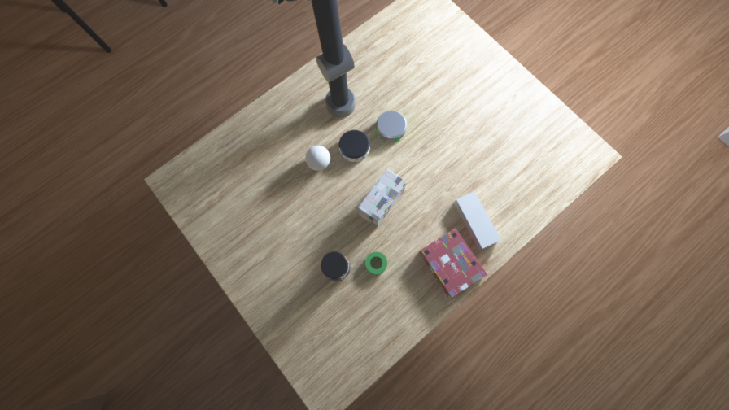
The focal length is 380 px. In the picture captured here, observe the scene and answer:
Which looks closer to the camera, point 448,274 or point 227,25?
point 448,274

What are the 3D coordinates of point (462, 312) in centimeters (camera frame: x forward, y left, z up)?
(162.4, -41.7, -45.9)

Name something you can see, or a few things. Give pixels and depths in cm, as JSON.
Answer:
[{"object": "can", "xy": [354, 146], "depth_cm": 103.7}, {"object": "jar", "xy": [335, 266], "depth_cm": 89.0}, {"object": "block", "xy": [477, 220], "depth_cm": 98.2}]

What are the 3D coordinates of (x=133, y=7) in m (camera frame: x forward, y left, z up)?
(2.057, 1.247, 1.063)

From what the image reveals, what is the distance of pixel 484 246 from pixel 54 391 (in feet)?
5.93

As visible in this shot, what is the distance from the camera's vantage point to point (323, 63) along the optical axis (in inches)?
34.69

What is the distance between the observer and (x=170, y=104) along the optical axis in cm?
190.1

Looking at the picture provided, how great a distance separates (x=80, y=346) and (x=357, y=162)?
147.9 centimetres

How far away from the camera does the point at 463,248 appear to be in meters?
0.96

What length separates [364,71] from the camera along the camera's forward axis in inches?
44.77

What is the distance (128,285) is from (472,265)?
1.50m

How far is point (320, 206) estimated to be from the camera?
103.0 centimetres

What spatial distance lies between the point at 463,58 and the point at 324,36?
0.52 meters

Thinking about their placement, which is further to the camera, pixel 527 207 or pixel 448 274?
pixel 527 207

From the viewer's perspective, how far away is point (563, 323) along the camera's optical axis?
1.61m

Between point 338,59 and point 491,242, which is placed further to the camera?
point 491,242

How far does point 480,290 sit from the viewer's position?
5.405 ft

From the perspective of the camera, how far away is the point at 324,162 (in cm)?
100.8
